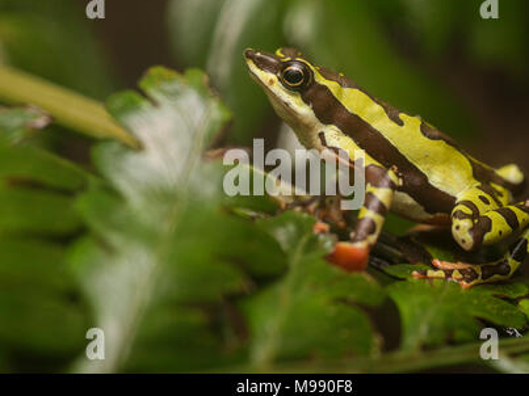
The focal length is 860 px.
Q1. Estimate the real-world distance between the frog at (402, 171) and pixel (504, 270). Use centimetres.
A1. 1.7 cm

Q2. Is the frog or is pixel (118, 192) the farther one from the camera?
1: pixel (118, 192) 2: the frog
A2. 2

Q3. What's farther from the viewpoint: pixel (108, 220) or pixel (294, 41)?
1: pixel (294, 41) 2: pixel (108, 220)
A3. 1

